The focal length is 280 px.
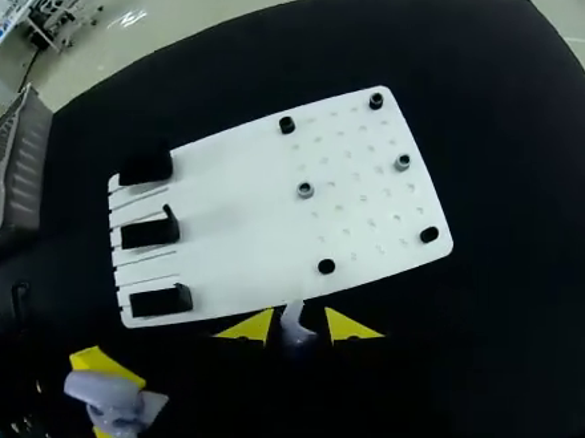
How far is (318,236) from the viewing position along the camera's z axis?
0.688ft

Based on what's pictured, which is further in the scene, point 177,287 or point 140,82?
point 140,82

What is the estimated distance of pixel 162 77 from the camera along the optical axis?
0.28 m

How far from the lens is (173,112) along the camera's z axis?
0.27 m

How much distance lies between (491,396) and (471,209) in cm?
17.0

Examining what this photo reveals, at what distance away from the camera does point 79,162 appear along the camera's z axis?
280 mm

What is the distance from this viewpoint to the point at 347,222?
0.683 ft

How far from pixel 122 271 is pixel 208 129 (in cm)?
15.9

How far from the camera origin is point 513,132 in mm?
203

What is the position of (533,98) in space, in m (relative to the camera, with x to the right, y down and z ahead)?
(0.267, -0.134, 0.205)

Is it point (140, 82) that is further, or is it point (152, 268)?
point (140, 82)

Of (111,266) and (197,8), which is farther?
(197,8)

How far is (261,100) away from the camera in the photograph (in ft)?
0.82

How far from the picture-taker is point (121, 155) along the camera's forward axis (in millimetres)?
265

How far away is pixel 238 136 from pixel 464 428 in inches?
13.11

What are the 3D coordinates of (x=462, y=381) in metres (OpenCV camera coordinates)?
(0.136, 0.136, 0.171)

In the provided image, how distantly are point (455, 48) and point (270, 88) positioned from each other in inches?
8.32
